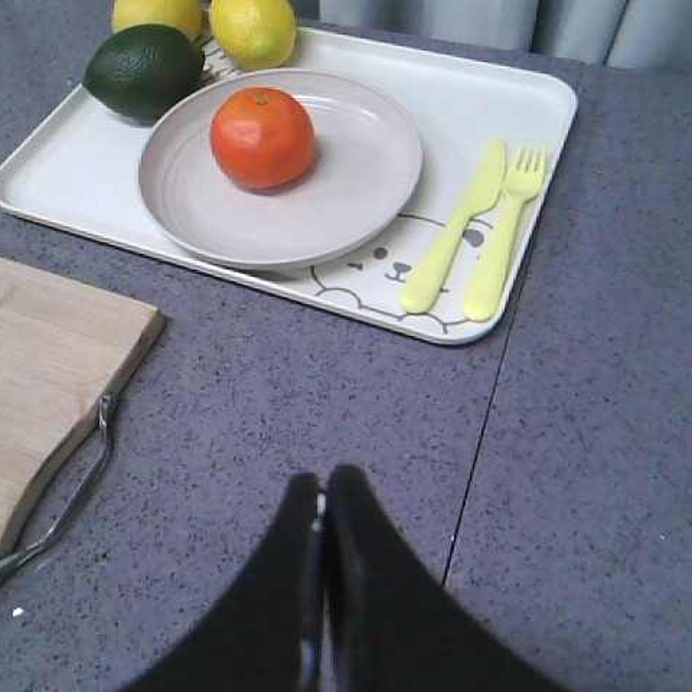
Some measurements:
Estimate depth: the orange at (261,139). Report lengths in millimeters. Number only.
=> 464
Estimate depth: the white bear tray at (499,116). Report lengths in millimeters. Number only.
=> 539
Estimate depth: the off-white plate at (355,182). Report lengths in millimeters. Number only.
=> 508
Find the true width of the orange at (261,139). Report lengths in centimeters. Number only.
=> 6.9
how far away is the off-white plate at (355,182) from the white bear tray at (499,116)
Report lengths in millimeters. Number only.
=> 128
